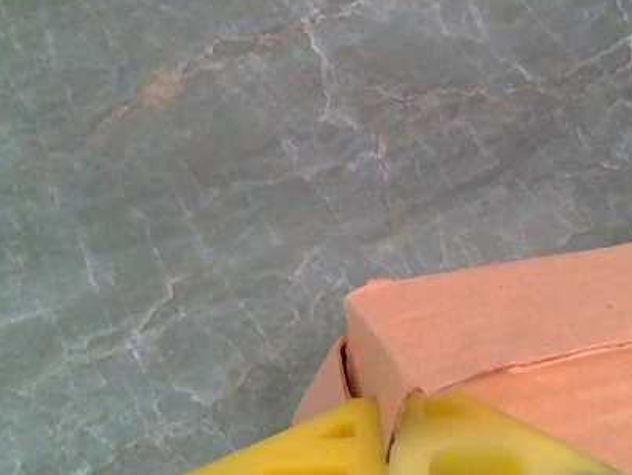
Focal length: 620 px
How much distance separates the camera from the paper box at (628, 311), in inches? 5
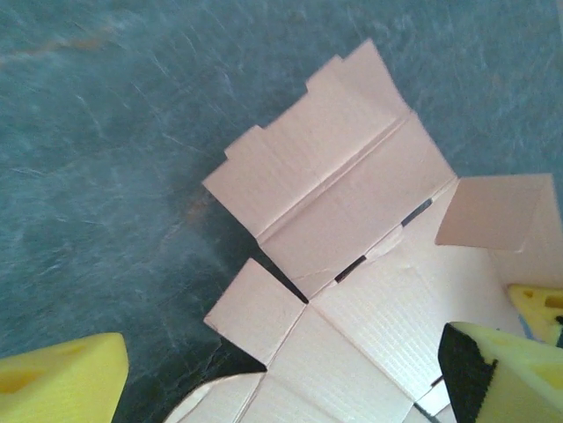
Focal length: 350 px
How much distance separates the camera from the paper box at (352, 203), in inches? 7
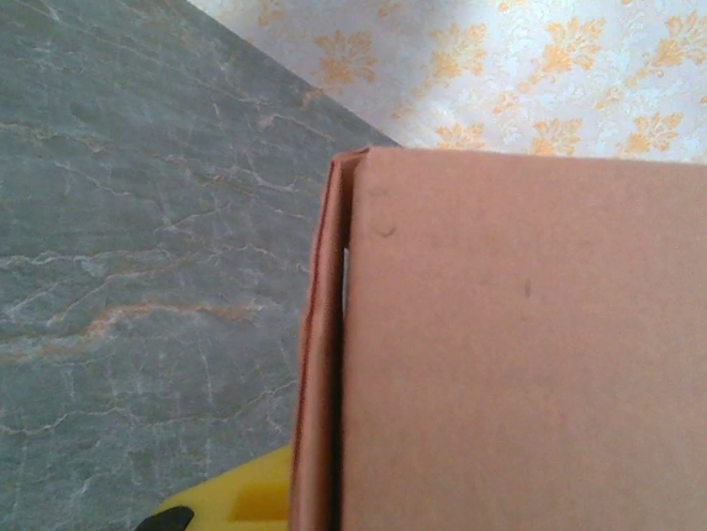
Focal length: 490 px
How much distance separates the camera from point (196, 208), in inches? 10
